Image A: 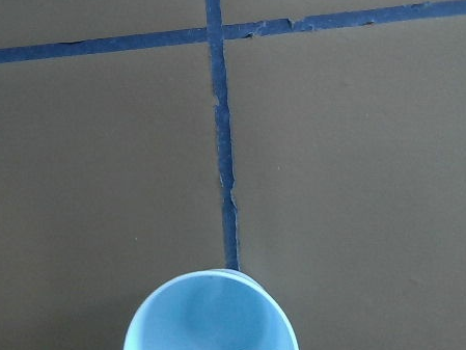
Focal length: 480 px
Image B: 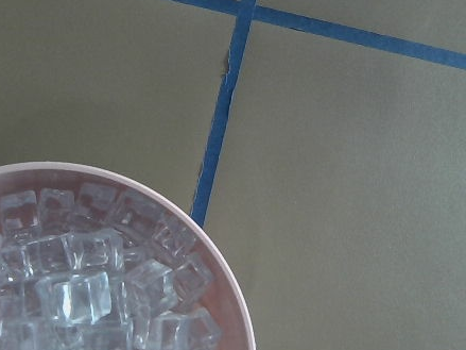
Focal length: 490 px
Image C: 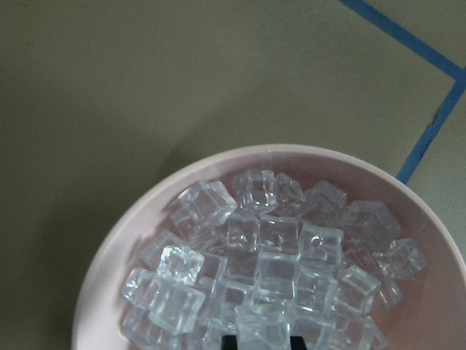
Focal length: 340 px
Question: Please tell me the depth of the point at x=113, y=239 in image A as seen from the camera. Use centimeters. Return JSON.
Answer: {"value_cm": 30.5}

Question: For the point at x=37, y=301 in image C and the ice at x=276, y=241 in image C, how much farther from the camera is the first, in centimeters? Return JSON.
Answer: {"value_cm": 5.5}

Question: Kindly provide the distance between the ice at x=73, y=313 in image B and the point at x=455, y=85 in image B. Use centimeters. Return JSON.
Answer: {"value_cm": 28.4}

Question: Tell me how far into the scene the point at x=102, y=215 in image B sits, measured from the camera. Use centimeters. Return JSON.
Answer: {"value_cm": 27.5}

